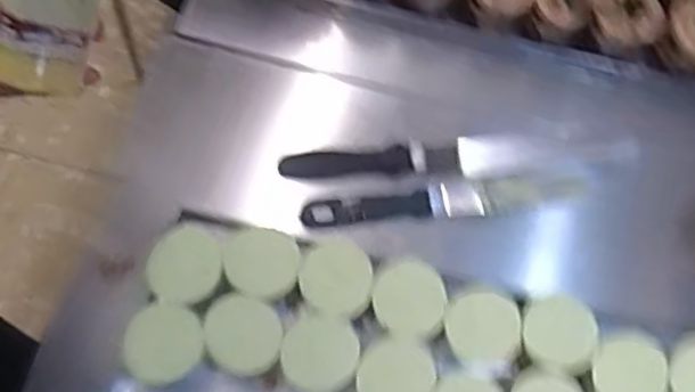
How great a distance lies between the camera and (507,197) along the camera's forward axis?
2.142ft

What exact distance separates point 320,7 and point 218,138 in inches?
6.48

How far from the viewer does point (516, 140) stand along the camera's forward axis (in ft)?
2.207

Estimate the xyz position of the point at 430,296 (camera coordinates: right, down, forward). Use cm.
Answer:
(6.2, 7.6, 55.7)

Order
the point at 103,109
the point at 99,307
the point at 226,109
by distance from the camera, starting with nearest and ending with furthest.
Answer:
the point at 99,307 < the point at 226,109 < the point at 103,109

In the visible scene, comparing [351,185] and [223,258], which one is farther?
[351,185]

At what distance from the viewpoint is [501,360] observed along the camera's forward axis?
55.5 centimetres

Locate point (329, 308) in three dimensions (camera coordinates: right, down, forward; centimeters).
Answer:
(-1.3, 8.6, 56.1)

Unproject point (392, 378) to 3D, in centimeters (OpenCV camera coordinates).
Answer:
(3.3, 13.5, 54.2)

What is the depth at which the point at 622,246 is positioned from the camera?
0.641 metres

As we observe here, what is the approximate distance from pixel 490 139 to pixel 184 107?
0.281 meters

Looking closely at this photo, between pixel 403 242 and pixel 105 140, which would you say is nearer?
pixel 403 242

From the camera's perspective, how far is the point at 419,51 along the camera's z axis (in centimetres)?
71.9

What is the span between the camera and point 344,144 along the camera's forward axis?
2.173ft

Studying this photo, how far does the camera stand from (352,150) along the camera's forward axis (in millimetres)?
660

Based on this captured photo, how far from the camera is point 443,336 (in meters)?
0.559

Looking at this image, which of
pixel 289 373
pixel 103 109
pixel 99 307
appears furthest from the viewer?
pixel 103 109

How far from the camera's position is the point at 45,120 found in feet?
4.762

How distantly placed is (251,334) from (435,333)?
0.138m

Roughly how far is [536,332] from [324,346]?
6.34 inches

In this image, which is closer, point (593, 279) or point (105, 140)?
point (593, 279)

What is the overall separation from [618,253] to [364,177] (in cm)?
23.1

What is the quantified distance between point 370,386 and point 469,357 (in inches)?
3.13
